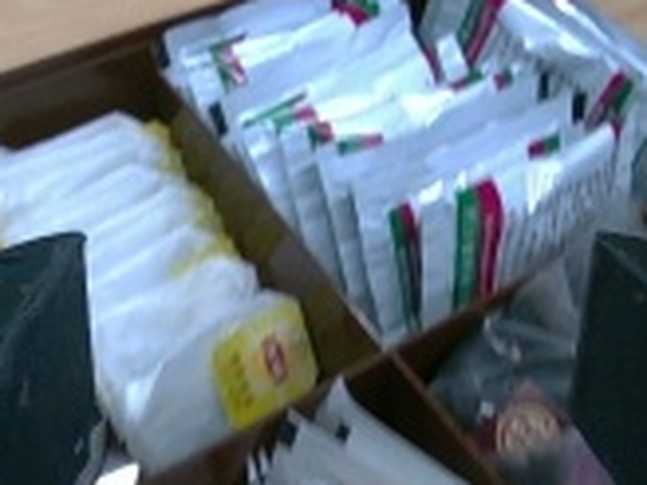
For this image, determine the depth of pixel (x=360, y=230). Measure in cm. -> 24.3
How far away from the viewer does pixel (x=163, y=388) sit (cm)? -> 21.4
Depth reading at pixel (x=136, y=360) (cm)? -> 22.7
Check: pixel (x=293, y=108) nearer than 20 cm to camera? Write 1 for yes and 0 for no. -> 0
